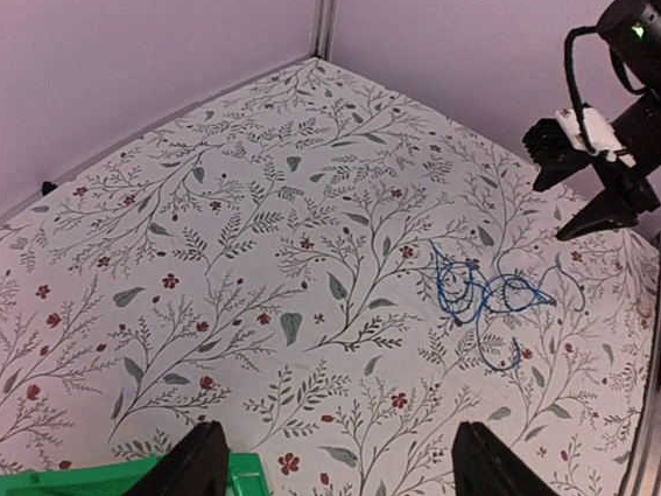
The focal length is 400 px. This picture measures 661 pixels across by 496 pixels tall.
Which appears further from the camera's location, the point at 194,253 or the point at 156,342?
the point at 194,253

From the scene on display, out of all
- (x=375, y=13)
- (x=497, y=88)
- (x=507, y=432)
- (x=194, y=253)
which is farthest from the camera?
(x=375, y=13)

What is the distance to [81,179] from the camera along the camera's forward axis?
1.431ft

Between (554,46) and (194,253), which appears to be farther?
(554,46)

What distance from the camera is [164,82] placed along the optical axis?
516 mm

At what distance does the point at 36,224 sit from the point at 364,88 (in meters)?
0.540

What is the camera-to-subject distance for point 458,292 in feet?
1.285

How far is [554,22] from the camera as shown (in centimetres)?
45.6

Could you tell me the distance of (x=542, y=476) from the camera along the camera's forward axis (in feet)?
0.893

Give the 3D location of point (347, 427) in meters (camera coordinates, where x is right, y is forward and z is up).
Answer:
(0.013, 0.295, -0.143)

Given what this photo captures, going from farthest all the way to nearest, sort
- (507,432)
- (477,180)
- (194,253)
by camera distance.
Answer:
(477,180) → (194,253) → (507,432)

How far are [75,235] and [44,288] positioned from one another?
0.073 metres

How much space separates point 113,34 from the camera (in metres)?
0.402

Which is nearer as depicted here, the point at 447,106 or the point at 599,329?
the point at 599,329

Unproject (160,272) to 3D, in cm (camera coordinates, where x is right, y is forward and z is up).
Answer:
(-16.7, 36.7, -2.4)

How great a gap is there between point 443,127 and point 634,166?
1.202ft

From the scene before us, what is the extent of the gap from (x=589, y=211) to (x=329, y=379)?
0.259 meters

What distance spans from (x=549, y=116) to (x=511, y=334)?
1.280ft

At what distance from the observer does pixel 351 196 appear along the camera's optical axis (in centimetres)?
46.2

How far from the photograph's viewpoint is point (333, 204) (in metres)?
0.450

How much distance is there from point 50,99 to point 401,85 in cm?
58.5

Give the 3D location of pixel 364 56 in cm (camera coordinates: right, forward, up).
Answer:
(6.4, 70.4, 36.8)

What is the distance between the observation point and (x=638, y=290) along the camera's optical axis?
0.420 metres
